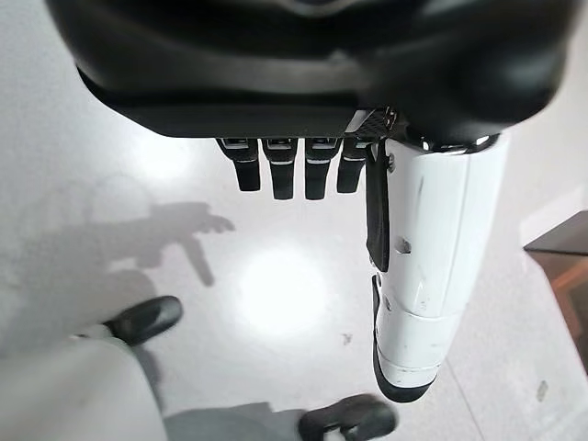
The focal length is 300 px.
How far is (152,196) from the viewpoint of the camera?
0.341m

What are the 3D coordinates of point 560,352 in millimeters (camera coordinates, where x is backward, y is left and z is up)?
(-438, -384, -202)

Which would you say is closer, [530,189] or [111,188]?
[111,188]

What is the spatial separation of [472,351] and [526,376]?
0.311 feet

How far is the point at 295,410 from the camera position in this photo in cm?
34.4

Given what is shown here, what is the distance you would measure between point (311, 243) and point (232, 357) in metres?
0.161

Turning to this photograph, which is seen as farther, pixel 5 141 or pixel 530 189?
pixel 530 189

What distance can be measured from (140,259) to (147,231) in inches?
1.27

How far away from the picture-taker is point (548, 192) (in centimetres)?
48.2

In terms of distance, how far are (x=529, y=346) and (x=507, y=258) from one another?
128 millimetres

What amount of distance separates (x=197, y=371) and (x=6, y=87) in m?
0.373

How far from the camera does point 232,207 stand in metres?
0.361

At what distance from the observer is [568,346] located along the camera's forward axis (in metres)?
0.443

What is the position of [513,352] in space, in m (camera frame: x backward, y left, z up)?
(-0.421, -0.299, -0.193)

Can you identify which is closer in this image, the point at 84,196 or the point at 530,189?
the point at 84,196

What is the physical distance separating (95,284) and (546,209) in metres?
0.637

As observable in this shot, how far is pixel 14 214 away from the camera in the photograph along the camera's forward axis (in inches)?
12.12

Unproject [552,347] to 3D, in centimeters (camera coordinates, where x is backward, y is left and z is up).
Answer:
(-43.6, -36.9, -19.4)

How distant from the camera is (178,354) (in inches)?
12.79

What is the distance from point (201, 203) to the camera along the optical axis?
13.90 inches

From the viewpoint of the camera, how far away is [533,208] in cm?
47.1
